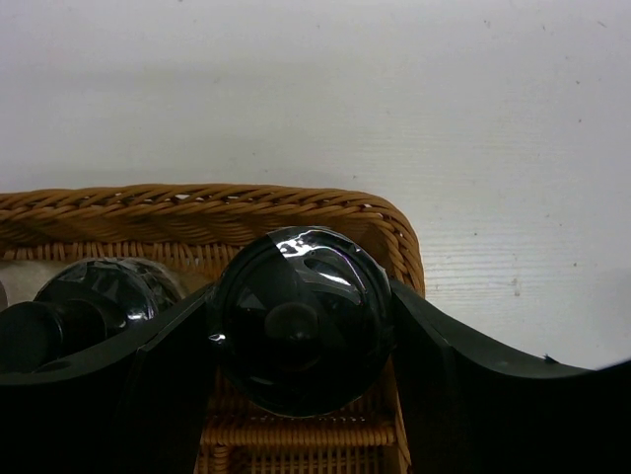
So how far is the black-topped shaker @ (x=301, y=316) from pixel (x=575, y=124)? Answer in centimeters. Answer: It's about 28.2 cm.
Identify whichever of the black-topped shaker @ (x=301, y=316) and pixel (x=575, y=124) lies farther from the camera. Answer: Pixel (x=575, y=124) is more distant.
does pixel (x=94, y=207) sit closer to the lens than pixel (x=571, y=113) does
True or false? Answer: true
